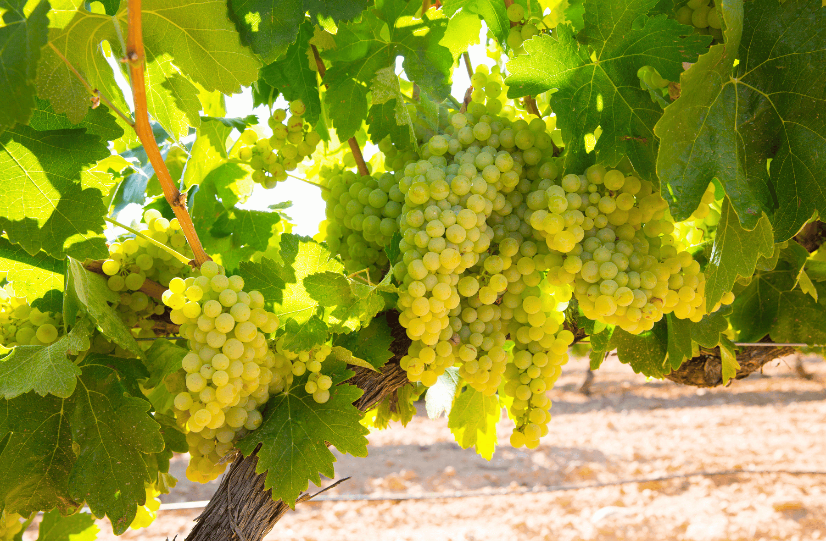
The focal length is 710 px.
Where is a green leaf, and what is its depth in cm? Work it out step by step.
Position in the image: (304, 438)
Opposite edges: (258, 472), (360, 390)
Size in the image = sqrt((360 - 258)^2 + (472 - 390)^2) = 131 px
Physical size ≈ 11.2 cm
Depth = focal length * physical size / size in the image = 710 * 11.2 / 131 = 60.7 cm
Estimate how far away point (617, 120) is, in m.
0.547
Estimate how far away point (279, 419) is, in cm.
60.9
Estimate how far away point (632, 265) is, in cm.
56.0
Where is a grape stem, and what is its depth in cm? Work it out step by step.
Position in the image: (353, 139)
Opposite edges: (311, 45), (366, 176)
Size in the image = sqrt((366 - 311)^2 + (176 - 45)^2) = 142 px
Physical size ≈ 14.5 cm
Depth = focal length * physical size / size in the image = 710 * 14.5 / 142 = 72.5 cm
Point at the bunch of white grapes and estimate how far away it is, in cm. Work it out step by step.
Position in the image: (220, 364)
Opposite edges: (214, 477), (220, 266)
Size in the image = sqrt((220 - 214)^2 + (477 - 266)^2) = 211 px
Physical size ≈ 16.2 cm
Depth = focal length * physical size / size in the image = 710 * 16.2 / 211 = 54.5 cm
